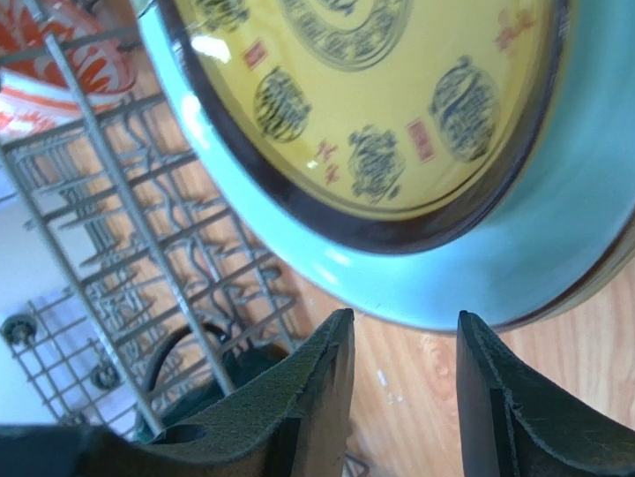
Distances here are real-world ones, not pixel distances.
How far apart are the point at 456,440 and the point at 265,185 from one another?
5.92 inches

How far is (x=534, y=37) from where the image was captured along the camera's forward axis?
109mm

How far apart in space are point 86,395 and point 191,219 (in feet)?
1.337

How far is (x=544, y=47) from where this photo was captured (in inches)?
4.25

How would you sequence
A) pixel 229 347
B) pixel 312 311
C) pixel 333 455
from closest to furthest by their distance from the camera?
pixel 333 455 < pixel 312 311 < pixel 229 347

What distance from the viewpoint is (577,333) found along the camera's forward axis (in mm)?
175

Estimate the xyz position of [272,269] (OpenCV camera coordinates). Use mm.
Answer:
(-23, 17, 317)

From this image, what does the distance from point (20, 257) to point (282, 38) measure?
397 mm

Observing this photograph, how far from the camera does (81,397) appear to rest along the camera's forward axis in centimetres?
68.1

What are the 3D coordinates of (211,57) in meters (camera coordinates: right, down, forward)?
(-0.035, -0.062, 0.205)

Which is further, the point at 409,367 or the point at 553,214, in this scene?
the point at 409,367

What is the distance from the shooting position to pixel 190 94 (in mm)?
216

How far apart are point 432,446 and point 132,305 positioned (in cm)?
36.1

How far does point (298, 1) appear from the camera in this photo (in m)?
0.168

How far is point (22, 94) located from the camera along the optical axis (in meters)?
0.244

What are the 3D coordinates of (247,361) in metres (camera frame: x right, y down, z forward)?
(-0.041, 0.074, 0.352)

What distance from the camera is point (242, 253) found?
0.340m

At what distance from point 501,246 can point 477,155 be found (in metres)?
0.023

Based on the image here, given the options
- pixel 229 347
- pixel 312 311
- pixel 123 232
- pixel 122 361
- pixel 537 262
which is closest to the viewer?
pixel 537 262

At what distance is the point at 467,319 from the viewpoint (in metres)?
0.126

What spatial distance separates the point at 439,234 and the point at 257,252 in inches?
7.44

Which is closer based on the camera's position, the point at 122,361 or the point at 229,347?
the point at 122,361

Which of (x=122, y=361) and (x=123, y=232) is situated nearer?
(x=122, y=361)
